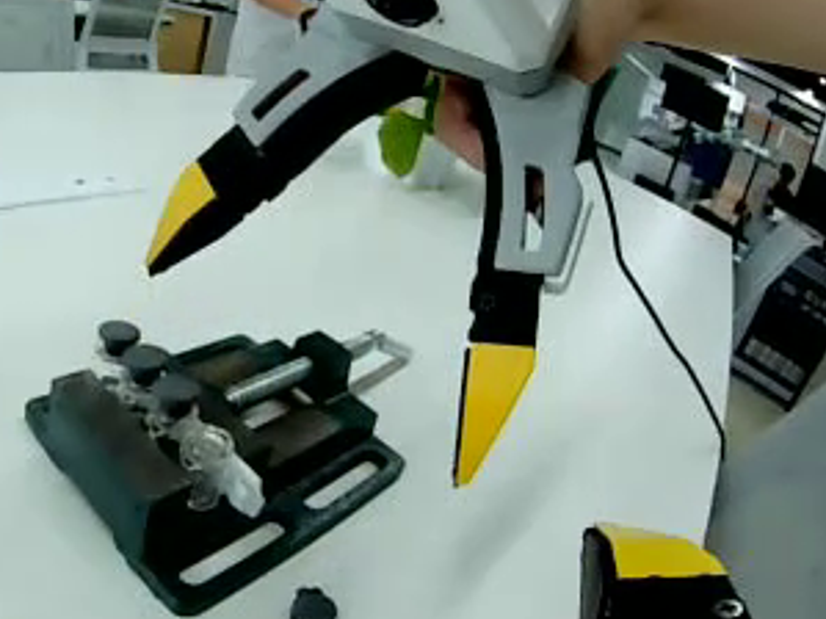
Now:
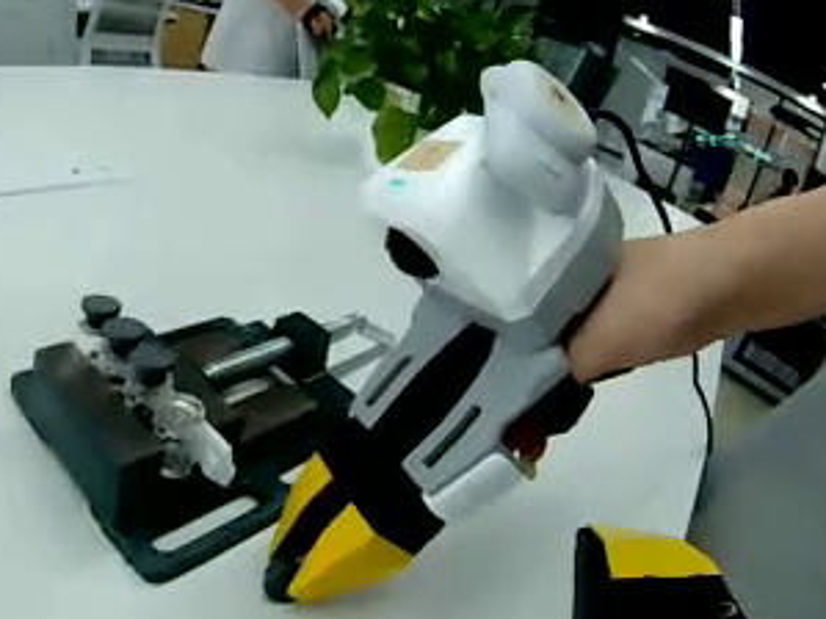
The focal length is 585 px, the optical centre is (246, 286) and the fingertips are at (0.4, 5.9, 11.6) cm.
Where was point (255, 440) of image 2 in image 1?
[281, 466]
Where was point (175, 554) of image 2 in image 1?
[203, 586]
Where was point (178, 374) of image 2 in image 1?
[202, 404]
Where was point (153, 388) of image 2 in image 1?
[178, 419]
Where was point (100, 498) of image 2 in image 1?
[125, 531]
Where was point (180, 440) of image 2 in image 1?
[207, 472]
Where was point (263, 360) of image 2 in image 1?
[285, 383]
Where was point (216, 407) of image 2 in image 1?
[243, 436]
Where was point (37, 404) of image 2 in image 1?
[54, 434]
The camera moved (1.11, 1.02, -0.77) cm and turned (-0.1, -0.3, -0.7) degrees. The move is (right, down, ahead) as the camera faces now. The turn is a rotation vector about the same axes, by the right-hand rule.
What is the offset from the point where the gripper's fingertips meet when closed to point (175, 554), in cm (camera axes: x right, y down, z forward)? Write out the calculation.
Match in image 1: (203, 586)
Lens distortion: too large to triangulate
Depth by eye ≈ 21.8 cm
Right of the camera ≈ -2.9 cm
Down from the camera ≈ 10.9 cm
Offset = (right, down, depth) − fingertips = (-2.9, 10.9, 21.8) − (0.4, 5.9, 11.6) = (-3.3, 5.0, 10.2) cm
Would closing now pinch that exact spot? no
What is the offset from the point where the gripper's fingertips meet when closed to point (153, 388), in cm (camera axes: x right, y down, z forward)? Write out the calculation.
Match in image 1: (178, 419)
Lens distortion: small
Corrected for the turn = (178, 419) rotated by (0.1, 0.3, 0.7) degrees = (180, 417)
Disparity in y = 417 − 388 = 29 px
Pixels from centre = 417 − 286 = 131 px
Depth = (focal length × move down − pixels from centre × move ahead) ÷ disparity = (585 × 1.02 − 131 × (-0.77)) ÷ 29 = (596.7 − (-100.87)) ÷ 29 = 697.57 ÷ 29 = 24.1 cm
Right of the camera = (x − centre x) × depth ÷ focal length = (153 − 246) × 24.1 ÷ 585 = -3.8 cm
Down from the camera = (y − centre y) × depth ÷ focal length = (388 − 286) × 24.1 ÷ 585 = 4.2 cm
Offset = (right, down, depth) − fingertips = (-3.8, 4.2, 24.1) − (0.4, 5.9, 11.6) = (-4.2, -1.7, 12.5) cm
Would closing now pinch that exact spot? no
